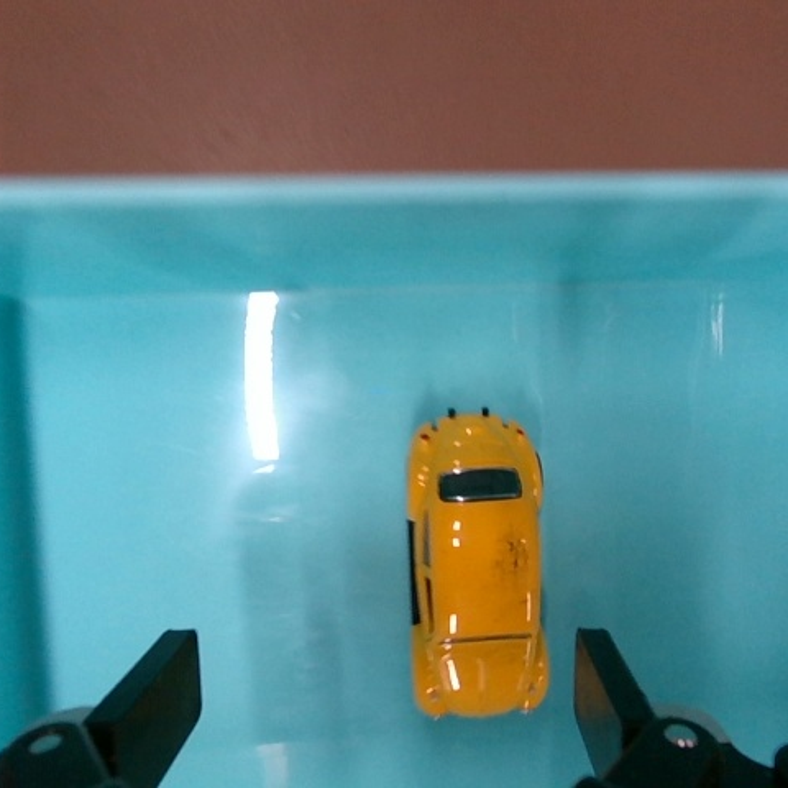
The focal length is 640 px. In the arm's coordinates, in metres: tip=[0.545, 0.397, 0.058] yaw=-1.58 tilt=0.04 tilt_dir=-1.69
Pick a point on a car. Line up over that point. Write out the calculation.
Car: at (476, 567)
Where the gripper would land: (393, 554)
Gap right in the picture: about 0.026 m
Gap up in the picture: about 0.009 m (as if seen from straight overhead; perspective puts the point's pixel below the landing spot)
Picture right, in the arm's axes = (cos(yaw), sin(yaw)) = (cos(-1.58), sin(-1.58)) = (-0.009, -1.000)
Picture up, in the arm's axes = (-sin(yaw), cos(yaw)) = (1.000, -0.009)
Move = gap right * picture right + gap up * picture up = 0.026 * (-0.009, -1.000) + 0.009 * (1.000, -0.009) = (0.009, -0.026) m
New position = tip + move = (0.545, 0.397) + (0.009, -0.026) = (0.554, 0.371) m
Length of the move = sqrt(0.009^2 + (-0.026)^2) = 0.028 m
Lined up already (within 0.02 m)? 0.028 >= 0.02, so no
